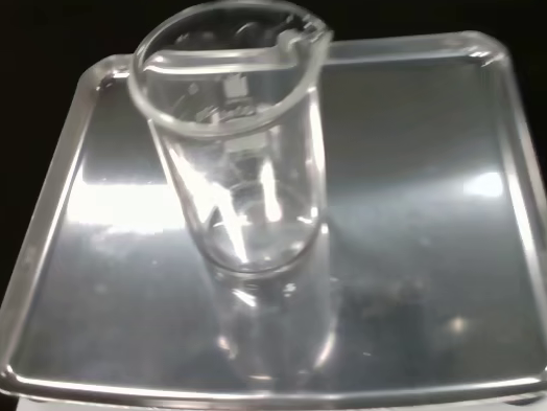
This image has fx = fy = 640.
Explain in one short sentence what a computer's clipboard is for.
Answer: A clipboard temporarily stores copied or cut data so it can be pasted elsewhere.
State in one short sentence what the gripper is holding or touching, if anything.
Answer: No gripper can be seen in the photo, and nothing is visibly being held.
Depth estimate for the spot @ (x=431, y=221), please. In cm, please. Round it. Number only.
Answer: 23
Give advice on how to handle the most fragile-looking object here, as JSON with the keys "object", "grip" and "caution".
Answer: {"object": "glass beaker", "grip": "hold it gently around the side wall", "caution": "avoid squeezing hard or knocking the rim, as glass can break"}
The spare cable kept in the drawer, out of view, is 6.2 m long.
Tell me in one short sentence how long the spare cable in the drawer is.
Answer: The spare cable is 6.2 m long.
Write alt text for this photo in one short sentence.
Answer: A clear, empty-looking glass beaker stands on a shiny metal tray against a dark background.
